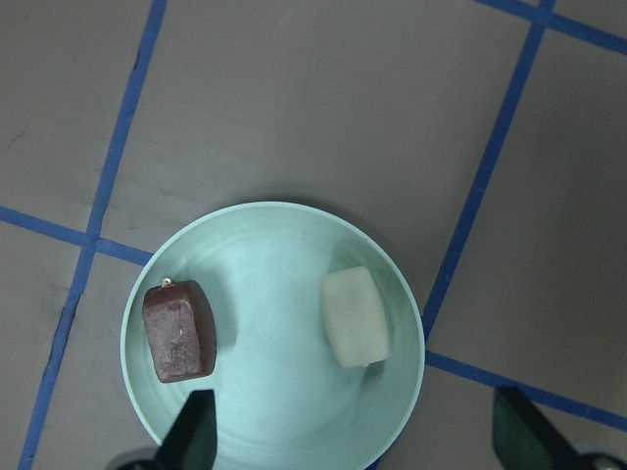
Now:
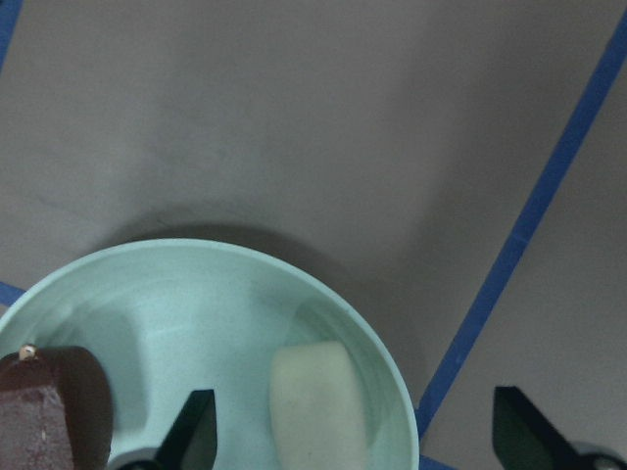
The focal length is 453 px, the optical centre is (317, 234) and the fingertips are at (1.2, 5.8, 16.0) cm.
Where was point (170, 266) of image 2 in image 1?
[249, 226]
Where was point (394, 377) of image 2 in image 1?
[403, 286]
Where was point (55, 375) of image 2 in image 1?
[187, 292]
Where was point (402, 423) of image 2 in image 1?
[411, 320]
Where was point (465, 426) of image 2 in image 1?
[457, 326]
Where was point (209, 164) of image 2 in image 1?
[269, 158]
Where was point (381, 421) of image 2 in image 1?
[397, 323]
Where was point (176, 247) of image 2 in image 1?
[255, 208]
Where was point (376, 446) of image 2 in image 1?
[395, 341]
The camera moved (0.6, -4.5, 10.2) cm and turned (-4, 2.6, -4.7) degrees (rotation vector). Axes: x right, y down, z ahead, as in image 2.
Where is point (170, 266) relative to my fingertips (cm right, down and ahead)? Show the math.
In image 1: (249, 226)
Lens distortion: small
Without the rotation = (249, 226) rotated by (4, -2.6, 4.7) degrees = (230, 188)
Parallax in y = 188 - 266 = -78 px
Pixels from centre = 188 - 234 = -46 px
Depth = (focal length · move down - pixels from centre · move ahead) / parallax = (453 · (-4.5) - (-46) · 10.2) / (-78) = (-2038.5 - (-469.2)) / (-78) = -1569.3 / (-78) = 20.1 cm
Right of the camera = (x - centre x) · depth / focal length = (170 - 317) · 20.1 / 453 = -6.5 cm
Down from the camera = (y - centre y) · depth / focal length = (266 - 234) · 20.1 / 453 = 1.4 cm
Offset = (right, down, depth) - fingertips = (-6.5, 1.4, 20.1) - (1.2, 5.8, 16.0) = (-7.7, -4.4, 4.1) cm
If I closed now, would that point be between the fingertips? no
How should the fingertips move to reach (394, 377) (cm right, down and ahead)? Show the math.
In image 1: (403, 286)
Lens distortion: small
Without the rotation = (403, 286) rotated by (4, -2.6, 4.7) degrees = (378, 260)
Parallax in y = 260 - 377 = -117 px
Pixels from centre = 260 - 234 = 26 px
Depth = (focal length · move down - pixels from centre · move ahead) / parallax = (453 · (-4.5) - 26 · 10.2) / (-117) = (-2038.5 - 265.2) / (-117) = -2303.7 / (-117) = 19.7 cm
Right of the camera = (x - centre x) · depth / focal length = (394 - 317) · 19.7 / 453 = 3.3 cm
Down from the camera = (y - centre y) · depth / focal length = (377 - 234) · 19.7 / 453 = 6.2 cm
Offset = (right, down, depth) - fingertips = (3.3, 6.2, 19.7) - (1.2, 5.8, 16.0) = (2.1, 0.4, 3.7) cm
If I closed now, would that point be between the fingertips? no
